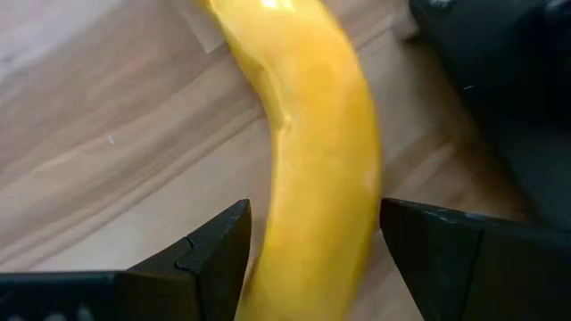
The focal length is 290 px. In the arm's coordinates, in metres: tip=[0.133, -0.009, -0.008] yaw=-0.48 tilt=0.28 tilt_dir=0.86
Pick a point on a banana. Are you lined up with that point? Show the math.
Banana: pixel (317, 160)
Where the gripper would land: (319, 210)
Error right in the image ~ -0.004 m
Error up in the image ~ 0.021 m
Image right, in the arm's axes = (cos(yaw), sin(yaw)) = (cos(-0.48), sin(-0.48)) = (0.887, -0.462)
Image up, in the arm's axes = (-sin(yaw), cos(yaw)) = (0.462, 0.887)
Move = error right * image right + error up * image up = -0.004 * (0.887, -0.462) + 0.021 * (0.462, 0.887) = (0.006, 0.020) m
Goal = tip + move = (0.133, -0.009) + (0.006, 0.020) = (0.139, 0.011) m
Length of the move = sqrt(0.006**2 + 0.020**2) = 0.021 m
Lined up (within 0.02 m)? 0.021 >= 0.02, so no
